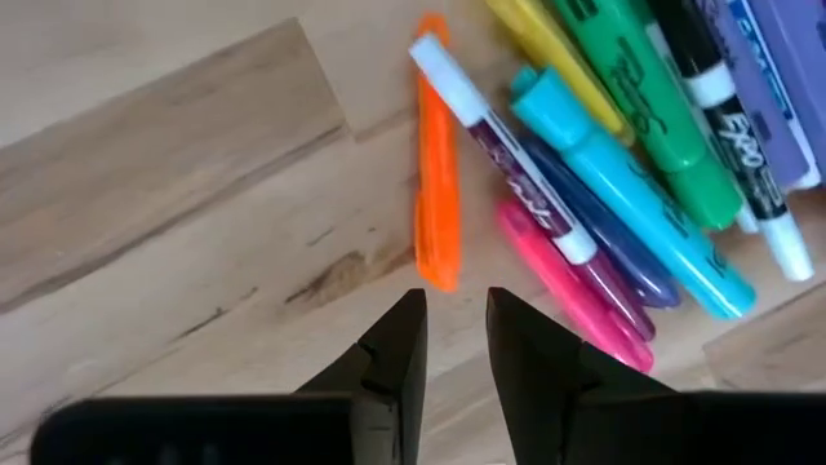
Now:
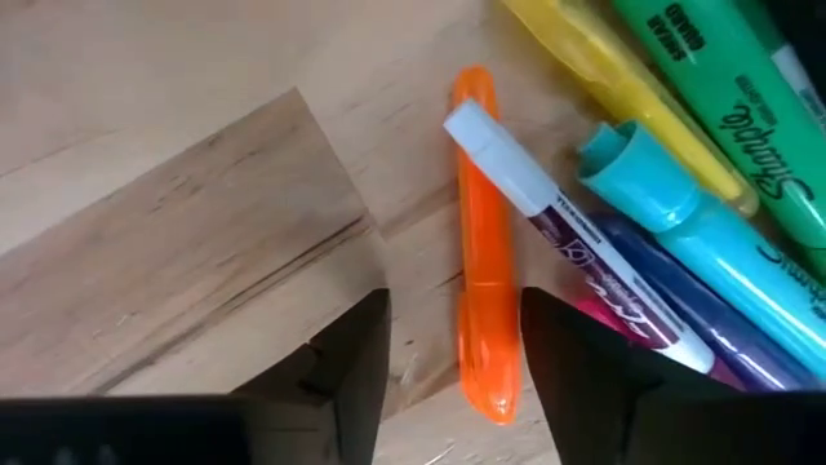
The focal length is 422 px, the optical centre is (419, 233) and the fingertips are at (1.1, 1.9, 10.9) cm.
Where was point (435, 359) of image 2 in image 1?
[393, 243]
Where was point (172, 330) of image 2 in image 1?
[181, 205]
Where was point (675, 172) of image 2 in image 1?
[575, 105]
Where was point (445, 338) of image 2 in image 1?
[403, 225]
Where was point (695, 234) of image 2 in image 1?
[585, 152]
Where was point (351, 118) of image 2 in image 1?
[340, 47]
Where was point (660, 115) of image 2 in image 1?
[566, 62]
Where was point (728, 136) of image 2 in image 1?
[614, 84]
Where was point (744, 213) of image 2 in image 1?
[624, 144]
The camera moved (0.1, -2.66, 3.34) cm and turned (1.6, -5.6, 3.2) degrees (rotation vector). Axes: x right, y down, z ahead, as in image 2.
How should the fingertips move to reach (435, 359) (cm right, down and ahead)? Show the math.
In image 1: (393, 243)
Lens distortion: small
Corrected for the turn = (393, 243) rotated by (-1.6, 5.6, -3.2) degrees = (435, 255)
Disparity in y = 255 - 359 = -104 px
Pixels from centre = 255 - 233 = 22 px
Depth = (focal length * move down - pixels from centre * move ahead) / disparity = (422 * (-2.66) - 22 * 3.34) / (-104) = (-1122.52 - 73.48) / (-104) = -1196 / (-104) = 11.5 cm
Right of the camera = (x - centre x) * depth / focal length = (435 - 419) * 11.5 / 422 = 0.4 cm
Down from the camera = (y - centre y) * depth / focal length = (359 - 233) * 11.5 / 422 = 3.4 cm
Offset = (right, down, depth) - fingertips = (0.4, 3.4, 11.5) - (1.1, 1.9, 10.9) = (-0.7, 1.5, 0.6) cm
Between the fingers? maybe
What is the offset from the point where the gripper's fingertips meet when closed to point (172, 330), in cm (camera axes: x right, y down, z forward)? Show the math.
In image 1: (181, 205)
Lens distortion: small
Corrected for the turn = (181, 205) rotated by (-1.6, 5.6, -3.2) degrees = (232, 229)
Disparity in y = 229 - 330 = -101 px
Pixels from centre = 229 - 233 = -4 px
Depth = (focal length * move down - pixels from centre * move ahead) / disparity = (422 * (-2.66) - (-4) * 3.34) / (-101) = (-1122.52 - (-13.36)) / (-101) = -1109.16 / (-101) = 11.0 cm
Right of the camera = (x - centre x) * depth / focal length = (172 - 419) * 11.0 / 422 = -6.4 cm
Down from the camera = (y - centre y) * depth / focal length = (330 - 233) * 11.0 / 422 = 2.5 cm
Offset = (right, down, depth) - fingertips = (-6.4, 2.5, 11.0) - (1.1, 1.9, 10.9) = (-7.5, 0.6, 0.1) cm
Between the fingers? no
